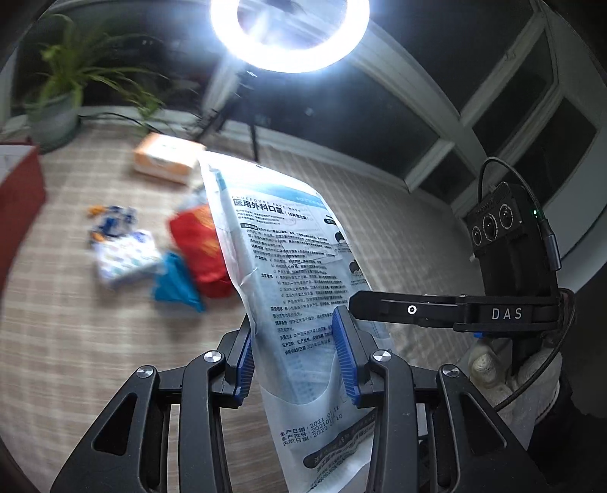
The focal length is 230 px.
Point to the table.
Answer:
(76, 341)

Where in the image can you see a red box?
(14, 193)

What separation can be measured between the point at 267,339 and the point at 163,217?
0.925 ft

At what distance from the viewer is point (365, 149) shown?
2.463ft

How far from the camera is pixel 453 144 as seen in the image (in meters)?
0.779

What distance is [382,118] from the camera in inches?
25.39

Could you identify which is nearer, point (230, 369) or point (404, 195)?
point (230, 369)

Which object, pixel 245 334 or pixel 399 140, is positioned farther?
pixel 399 140

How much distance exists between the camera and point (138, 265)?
0.214 metres

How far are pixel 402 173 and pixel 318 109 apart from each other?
56.7cm

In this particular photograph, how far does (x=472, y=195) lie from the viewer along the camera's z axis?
3.838 ft

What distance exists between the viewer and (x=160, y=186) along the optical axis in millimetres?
327

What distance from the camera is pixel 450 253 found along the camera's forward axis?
86.1 cm

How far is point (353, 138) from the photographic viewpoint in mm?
691

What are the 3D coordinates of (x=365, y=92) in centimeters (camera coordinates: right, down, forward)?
(19.5, -46.8, 54.0)

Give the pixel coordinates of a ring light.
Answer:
(290, 34)

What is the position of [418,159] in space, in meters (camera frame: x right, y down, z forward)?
(0.533, -0.420, 0.882)

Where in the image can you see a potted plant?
(57, 102)

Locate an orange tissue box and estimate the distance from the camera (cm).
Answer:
[166,157], 31.0 cm

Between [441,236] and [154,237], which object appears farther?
[441,236]

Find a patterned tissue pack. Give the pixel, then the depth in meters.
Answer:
(125, 256), 0.209 meters

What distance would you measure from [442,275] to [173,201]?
0.782 metres

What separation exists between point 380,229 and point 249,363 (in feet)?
1.920
